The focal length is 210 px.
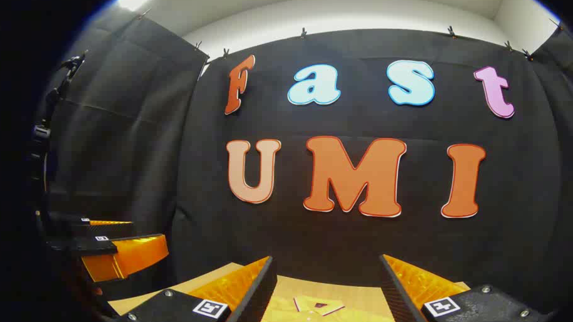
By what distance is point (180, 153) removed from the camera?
96.6 cm

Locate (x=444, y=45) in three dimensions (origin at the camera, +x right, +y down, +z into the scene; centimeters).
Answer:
(75.3, -70.7, 62.2)

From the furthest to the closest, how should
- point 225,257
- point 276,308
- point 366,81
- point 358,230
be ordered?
1. point 225,257
2. point 366,81
3. point 358,230
4. point 276,308

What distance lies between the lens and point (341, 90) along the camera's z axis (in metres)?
0.79

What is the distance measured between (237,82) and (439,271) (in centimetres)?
141.1

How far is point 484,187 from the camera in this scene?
18.34 inches

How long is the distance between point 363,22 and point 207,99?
3.389 ft

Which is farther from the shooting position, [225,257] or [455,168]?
[225,257]

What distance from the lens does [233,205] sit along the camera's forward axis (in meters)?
0.89

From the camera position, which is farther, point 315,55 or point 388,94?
point 315,55

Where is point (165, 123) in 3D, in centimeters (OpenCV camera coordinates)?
(-62.4, -22.1, 87.8)

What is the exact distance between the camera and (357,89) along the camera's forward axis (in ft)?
2.49

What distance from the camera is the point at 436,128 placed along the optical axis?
1.942 ft

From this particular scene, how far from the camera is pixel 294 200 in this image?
76.6cm

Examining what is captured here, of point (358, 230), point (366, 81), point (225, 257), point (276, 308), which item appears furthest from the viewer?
point (225, 257)

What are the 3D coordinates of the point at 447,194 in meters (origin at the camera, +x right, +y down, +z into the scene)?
(0.559, 0.130, 0.533)

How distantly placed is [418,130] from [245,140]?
73.4cm

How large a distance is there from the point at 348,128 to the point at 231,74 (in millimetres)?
799

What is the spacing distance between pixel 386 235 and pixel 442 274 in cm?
33.8

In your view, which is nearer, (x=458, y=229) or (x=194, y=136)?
(x=458, y=229)

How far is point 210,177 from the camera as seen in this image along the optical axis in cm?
93.9

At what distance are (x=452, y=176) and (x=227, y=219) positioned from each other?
97.5 centimetres

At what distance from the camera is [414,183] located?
59.1 centimetres
